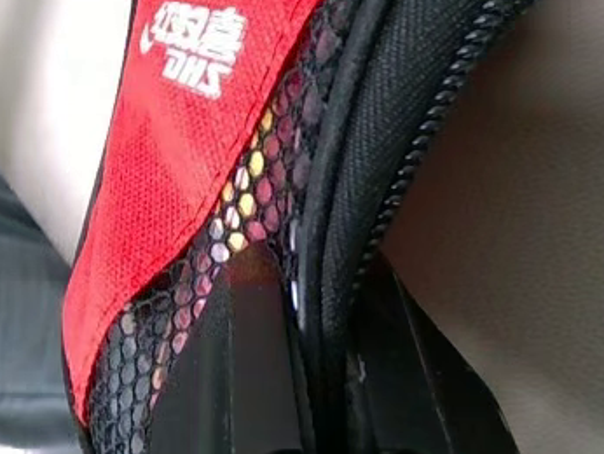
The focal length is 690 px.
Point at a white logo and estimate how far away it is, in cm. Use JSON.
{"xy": [203, 39], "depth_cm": 12.6}
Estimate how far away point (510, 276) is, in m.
0.097
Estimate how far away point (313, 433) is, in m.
0.063
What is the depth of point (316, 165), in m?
0.075
